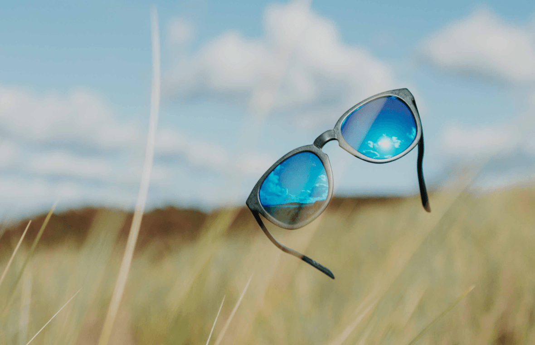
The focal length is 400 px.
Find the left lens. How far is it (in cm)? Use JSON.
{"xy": [295, 188], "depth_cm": 28.0}
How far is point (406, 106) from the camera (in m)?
0.312
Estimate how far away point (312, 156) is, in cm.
29.1
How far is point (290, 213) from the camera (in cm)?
27.3
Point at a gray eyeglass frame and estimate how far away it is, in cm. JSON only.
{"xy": [326, 162], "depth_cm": 29.0}
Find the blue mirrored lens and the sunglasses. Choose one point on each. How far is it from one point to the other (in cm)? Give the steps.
Blue mirrored lens: at (380, 128), depth ≈ 31.5 cm
Sunglasses: at (313, 165), depth ≈ 29.0 cm
Gap in the image plane ≈ 6.4 cm
Depth gap = 31.5 − 29.0 = 2.5 cm
Straight-line distance = √(gap in the image plane² + depth gap²) = √(6.4² + 2.5²) = 6.9 cm
